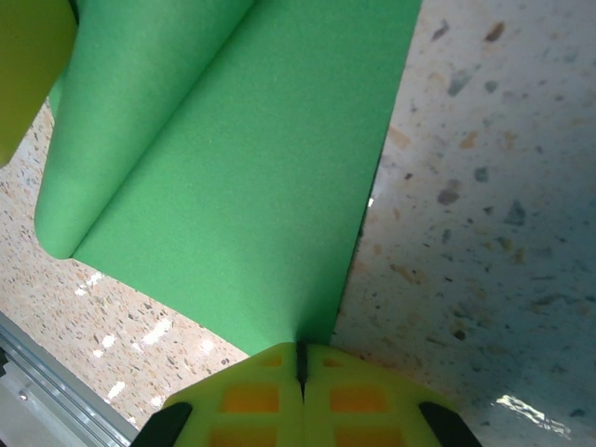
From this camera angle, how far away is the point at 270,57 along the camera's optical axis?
0.06 m

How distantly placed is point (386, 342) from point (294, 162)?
0.139ft

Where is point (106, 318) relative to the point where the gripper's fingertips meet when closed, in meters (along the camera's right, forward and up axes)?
(-0.084, 0.062, -0.005)

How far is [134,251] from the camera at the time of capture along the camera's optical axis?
0.12 meters

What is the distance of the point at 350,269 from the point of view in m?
0.07

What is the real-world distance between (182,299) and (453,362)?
0.08 m

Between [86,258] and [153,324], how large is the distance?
0.116ft

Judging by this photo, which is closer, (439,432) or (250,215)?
(439,432)

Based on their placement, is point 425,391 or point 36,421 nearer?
point 425,391

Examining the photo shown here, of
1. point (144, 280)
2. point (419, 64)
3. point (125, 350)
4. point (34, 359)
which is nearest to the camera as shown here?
point (419, 64)

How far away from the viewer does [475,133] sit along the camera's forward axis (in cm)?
5.2

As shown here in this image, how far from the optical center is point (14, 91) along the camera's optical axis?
71mm

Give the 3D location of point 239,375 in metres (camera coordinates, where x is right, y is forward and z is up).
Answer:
(-0.012, 0.072, -0.030)

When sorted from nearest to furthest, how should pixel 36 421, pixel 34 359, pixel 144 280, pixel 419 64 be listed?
pixel 419 64, pixel 144 280, pixel 34 359, pixel 36 421

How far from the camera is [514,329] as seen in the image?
0.06 m

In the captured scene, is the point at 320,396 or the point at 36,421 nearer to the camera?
the point at 320,396

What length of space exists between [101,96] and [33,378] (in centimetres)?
31.5

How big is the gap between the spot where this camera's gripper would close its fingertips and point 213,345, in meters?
0.04

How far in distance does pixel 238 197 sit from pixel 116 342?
4.73 inches

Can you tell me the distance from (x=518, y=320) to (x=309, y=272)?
0.130ft

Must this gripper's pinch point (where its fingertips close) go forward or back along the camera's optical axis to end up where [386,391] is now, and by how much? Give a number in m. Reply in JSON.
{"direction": "back", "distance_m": 0.026}

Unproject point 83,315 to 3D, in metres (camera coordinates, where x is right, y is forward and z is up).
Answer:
(-0.101, 0.168, -0.041)

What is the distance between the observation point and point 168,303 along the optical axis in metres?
0.12

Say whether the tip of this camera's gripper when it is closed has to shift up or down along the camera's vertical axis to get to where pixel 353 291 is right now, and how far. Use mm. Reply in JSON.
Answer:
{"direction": "up", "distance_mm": 21}

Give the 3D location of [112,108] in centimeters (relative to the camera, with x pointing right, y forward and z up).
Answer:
(-3.6, 6.9, 2.3)

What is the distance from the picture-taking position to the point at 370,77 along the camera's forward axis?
2.18 inches

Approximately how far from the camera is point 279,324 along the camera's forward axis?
9.3 cm
